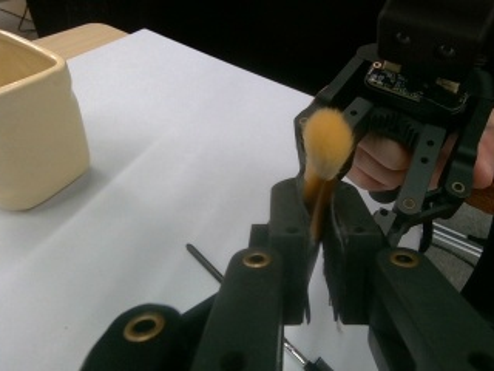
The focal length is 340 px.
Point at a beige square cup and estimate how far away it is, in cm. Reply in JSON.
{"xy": [19, 136], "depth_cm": 23.2}
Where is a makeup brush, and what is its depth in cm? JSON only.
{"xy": [328, 139], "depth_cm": 7.8}
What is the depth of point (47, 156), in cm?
26.2
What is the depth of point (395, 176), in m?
0.202
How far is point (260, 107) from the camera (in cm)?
46.1
